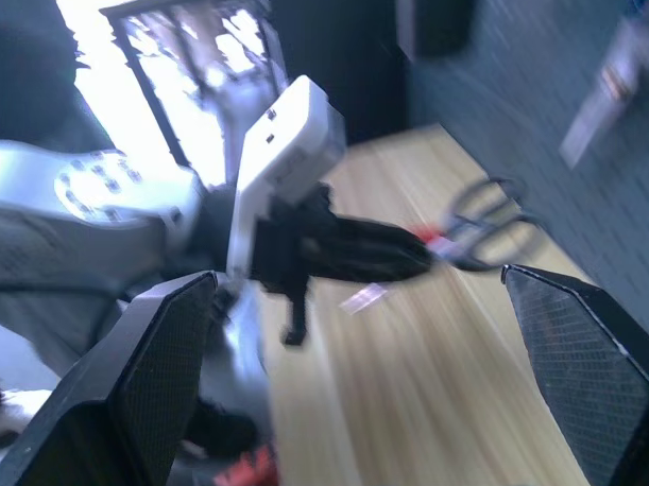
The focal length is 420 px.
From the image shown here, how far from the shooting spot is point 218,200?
0.764ft

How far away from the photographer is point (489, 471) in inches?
9.88

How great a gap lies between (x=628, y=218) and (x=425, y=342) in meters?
0.18

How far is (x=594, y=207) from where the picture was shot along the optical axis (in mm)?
340

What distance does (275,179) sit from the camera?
188 mm

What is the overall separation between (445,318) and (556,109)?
0.667ft

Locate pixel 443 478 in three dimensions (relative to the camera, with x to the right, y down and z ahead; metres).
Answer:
(0.072, 0.143, 0.252)

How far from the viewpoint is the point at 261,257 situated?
0.702ft

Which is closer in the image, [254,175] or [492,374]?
[254,175]

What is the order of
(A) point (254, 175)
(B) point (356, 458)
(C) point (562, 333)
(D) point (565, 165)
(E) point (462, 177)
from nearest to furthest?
(C) point (562, 333)
(A) point (254, 175)
(B) point (356, 458)
(D) point (565, 165)
(E) point (462, 177)

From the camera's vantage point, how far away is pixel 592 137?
323mm

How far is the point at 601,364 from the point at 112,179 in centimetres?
22.2

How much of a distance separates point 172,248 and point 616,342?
208 millimetres

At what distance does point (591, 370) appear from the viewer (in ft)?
0.23

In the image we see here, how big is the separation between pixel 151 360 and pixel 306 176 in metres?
0.13

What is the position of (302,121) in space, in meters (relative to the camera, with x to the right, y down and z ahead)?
(-0.009, -0.050, 0.172)

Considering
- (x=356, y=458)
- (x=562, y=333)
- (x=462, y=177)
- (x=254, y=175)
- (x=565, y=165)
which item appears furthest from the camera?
(x=462, y=177)

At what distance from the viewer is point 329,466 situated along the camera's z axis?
10.55 inches

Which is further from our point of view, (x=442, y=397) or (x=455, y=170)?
(x=455, y=170)

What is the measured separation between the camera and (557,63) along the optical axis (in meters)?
0.34

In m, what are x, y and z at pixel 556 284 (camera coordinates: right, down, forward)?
(0.046, 0.008, 0.083)

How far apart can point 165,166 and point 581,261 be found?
1.154ft

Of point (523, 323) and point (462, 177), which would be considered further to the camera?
point (462, 177)
